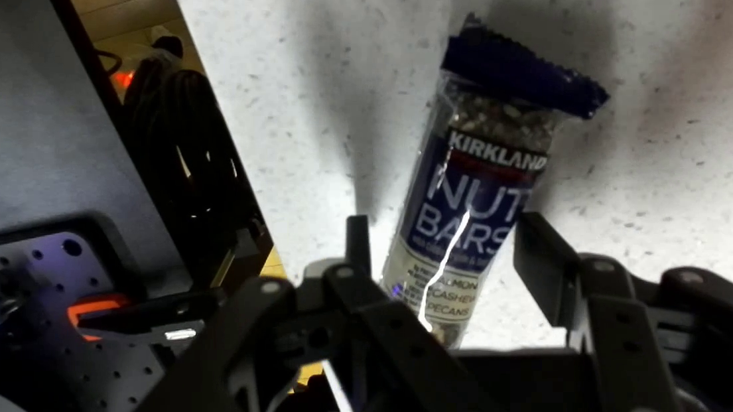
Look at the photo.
Which one is less deep in the scene, the surface at column 398, row 150 or the surface at column 457, row 107?
The surface at column 457, row 107 is closest.
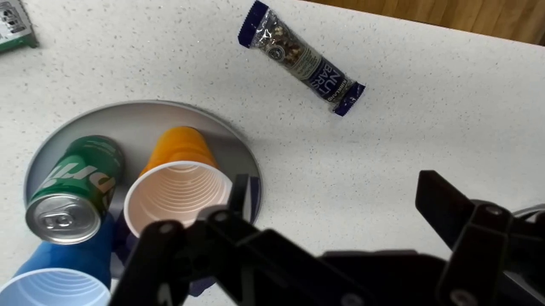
Which one is less deep in the scene, the surface at column 142, row 86 or the surface at column 303, row 216?
The surface at column 142, row 86 is closest.
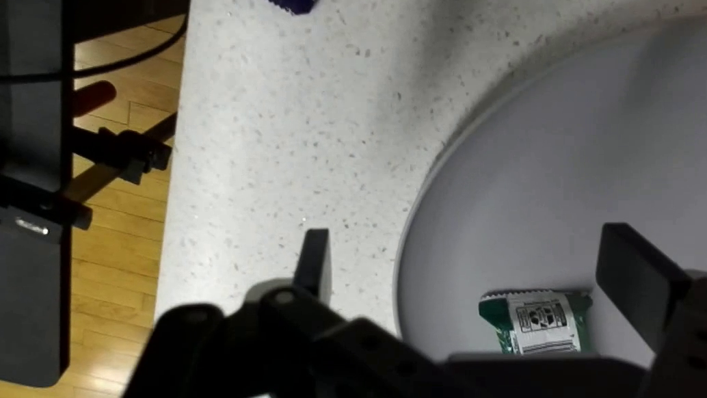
Which one is less deep in the scene, the surface at column 174, row 78 or the surface at column 328, row 325?
The surface at column 328, row 325 is closest.
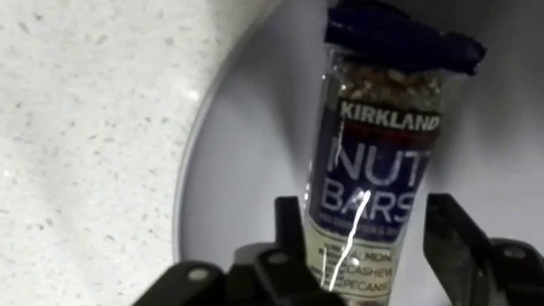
Which one is less deep in the scene, the surface at column 499, row 280 or the surface at column 149, row 126?
The surface at column 499, row 280 is closest.
